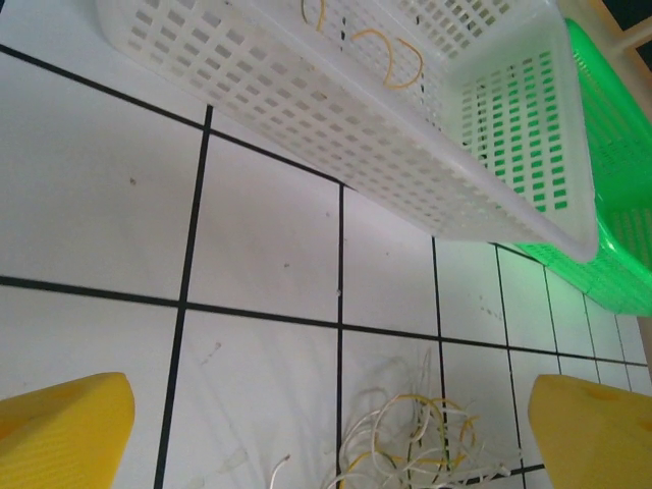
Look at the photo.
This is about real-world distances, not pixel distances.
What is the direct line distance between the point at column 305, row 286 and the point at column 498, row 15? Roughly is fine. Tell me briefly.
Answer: approx 31 cm
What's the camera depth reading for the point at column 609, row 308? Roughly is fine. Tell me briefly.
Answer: About 52 cm.
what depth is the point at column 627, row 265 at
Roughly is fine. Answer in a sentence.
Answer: Its depth is about 34 cm.
